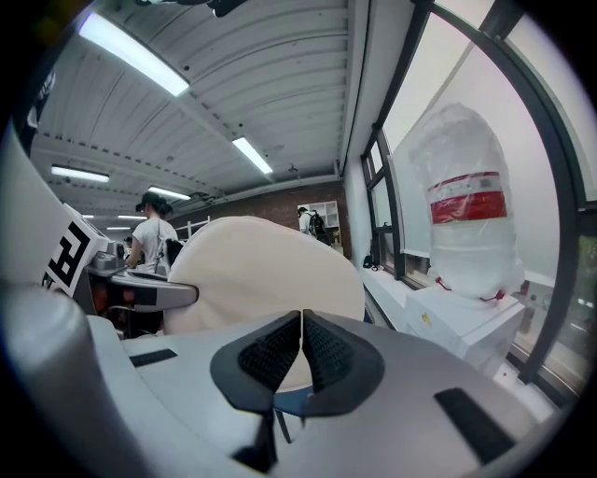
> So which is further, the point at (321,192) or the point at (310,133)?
point at (321,192)
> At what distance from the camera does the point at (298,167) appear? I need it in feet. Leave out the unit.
12
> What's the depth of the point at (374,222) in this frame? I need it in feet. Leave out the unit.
8
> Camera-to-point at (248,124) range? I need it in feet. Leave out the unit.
6
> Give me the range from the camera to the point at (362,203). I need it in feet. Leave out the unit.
9
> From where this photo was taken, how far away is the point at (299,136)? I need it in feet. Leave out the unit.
8
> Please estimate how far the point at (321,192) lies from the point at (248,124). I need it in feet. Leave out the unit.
8
